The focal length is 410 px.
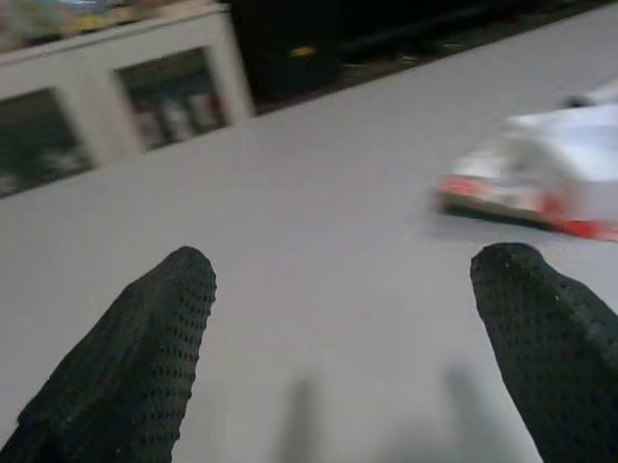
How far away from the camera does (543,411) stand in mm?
72

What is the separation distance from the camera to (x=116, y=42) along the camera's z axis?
90.5 cm

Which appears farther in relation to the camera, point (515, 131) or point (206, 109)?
point (206, 109)

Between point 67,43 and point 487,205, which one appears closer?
point 487,205

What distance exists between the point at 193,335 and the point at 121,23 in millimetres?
1157

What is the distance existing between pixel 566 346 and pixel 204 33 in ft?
3.46

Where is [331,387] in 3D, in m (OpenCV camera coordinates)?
(0.012, 0.082, 0.213)

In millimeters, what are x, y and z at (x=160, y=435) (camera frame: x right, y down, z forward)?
(-25, 34, 68)

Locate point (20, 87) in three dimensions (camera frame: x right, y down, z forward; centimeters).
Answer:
(-62.7, -31.3, 88.2)

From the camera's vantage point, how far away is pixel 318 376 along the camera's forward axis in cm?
22.1

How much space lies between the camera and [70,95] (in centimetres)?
91.5

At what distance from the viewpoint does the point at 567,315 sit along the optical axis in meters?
0.07

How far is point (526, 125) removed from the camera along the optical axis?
0.37 meters

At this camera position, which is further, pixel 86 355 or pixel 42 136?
pixel 42 136

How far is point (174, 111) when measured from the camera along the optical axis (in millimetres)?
1044

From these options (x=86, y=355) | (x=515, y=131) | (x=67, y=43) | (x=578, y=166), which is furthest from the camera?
(x=67, y=43)

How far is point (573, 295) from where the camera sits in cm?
7.1

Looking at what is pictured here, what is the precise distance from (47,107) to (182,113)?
300 mm

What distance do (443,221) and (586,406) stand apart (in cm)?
27.1

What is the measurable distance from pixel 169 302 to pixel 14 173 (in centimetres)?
113.4

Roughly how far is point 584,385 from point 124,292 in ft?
0.26

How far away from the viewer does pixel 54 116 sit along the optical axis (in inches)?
37.19

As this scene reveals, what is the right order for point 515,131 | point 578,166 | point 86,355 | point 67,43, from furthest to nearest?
point 67,43 > point 515,131 > point 578,166 > point 86,355
